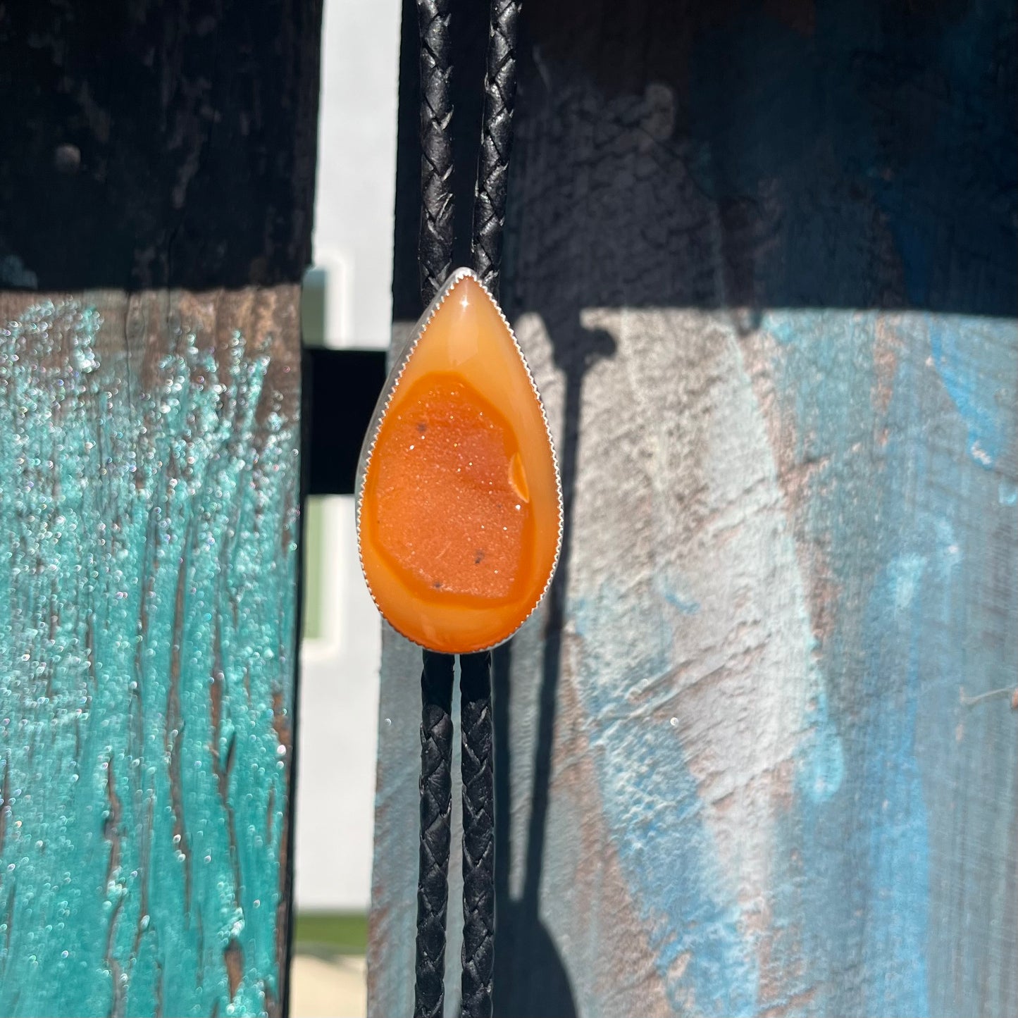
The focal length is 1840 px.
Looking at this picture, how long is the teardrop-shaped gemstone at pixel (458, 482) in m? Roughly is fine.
0.05 m
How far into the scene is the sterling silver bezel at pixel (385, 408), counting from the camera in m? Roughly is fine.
0.24 m
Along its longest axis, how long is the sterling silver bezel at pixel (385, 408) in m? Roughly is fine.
0.05 m
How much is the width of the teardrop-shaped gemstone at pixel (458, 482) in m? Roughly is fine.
0.03 m
